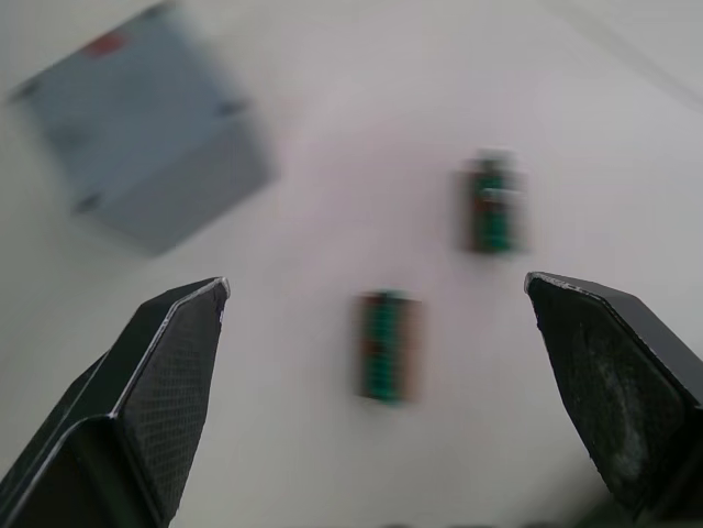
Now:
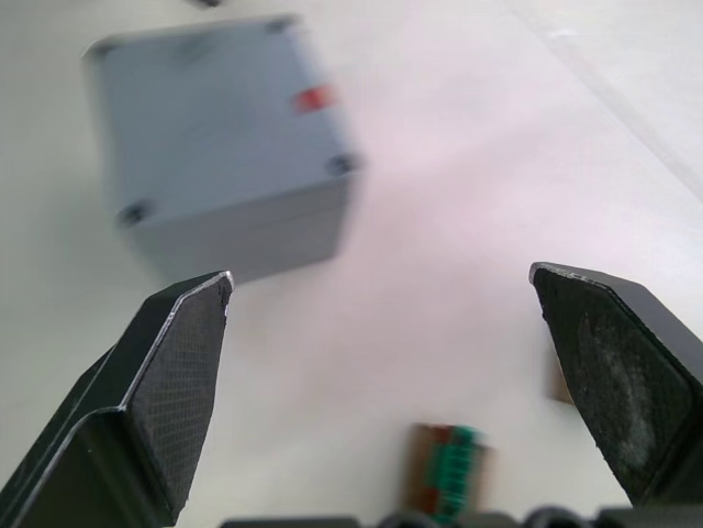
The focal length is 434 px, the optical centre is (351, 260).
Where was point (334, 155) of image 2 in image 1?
moved
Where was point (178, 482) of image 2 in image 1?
on the gripper
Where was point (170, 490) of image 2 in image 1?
on the gripper
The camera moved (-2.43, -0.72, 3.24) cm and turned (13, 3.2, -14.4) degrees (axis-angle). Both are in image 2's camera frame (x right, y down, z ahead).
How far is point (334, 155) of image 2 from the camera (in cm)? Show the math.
In image 1: it moved, so can't triangulate
Estimated depth ≈ 14.3 cm
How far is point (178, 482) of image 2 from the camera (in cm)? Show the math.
In image 1: it moves with the camera, so can't triangulate
Estimated depth ≈ 6.8 cm
